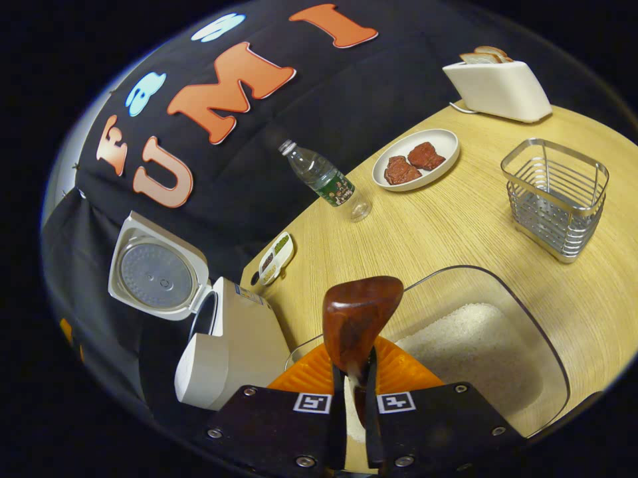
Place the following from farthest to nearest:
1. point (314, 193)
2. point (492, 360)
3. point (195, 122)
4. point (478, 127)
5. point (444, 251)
point (314, 193)
point (195, 122)
point (478, 127)
point (444, 251)
point (492, 360)

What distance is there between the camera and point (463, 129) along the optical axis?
13.57 inches

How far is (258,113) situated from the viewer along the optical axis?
552mm

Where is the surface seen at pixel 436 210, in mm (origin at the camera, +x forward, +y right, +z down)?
(292, 179, -51)

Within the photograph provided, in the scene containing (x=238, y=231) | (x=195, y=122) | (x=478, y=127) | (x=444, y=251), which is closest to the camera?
(x=444, y=251)

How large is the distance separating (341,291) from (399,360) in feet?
0.209

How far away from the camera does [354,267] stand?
1.191 ft

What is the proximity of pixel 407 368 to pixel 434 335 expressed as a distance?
0.438 ft

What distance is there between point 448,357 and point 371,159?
1.943 feet

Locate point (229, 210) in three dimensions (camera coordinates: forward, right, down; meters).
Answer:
(0.838, -0.377, -0.133)

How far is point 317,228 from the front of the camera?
0.564m

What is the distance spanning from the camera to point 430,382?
0.068 metres

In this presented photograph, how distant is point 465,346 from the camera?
0.496 feet

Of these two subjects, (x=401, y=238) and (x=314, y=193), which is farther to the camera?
(x=314, y=193)

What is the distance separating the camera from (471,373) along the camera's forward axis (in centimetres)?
12.6

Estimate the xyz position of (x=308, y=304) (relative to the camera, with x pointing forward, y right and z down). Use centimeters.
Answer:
(40.4, -2.4, 14.5)

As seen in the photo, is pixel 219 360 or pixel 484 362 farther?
pixel 219 360

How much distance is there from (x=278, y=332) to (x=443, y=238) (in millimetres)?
327

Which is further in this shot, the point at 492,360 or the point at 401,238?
the point at 401,238

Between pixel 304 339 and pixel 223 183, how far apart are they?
2.215ft

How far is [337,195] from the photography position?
0.393 meters

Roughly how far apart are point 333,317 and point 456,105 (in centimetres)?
72.8

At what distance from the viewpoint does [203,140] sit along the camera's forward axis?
588mm
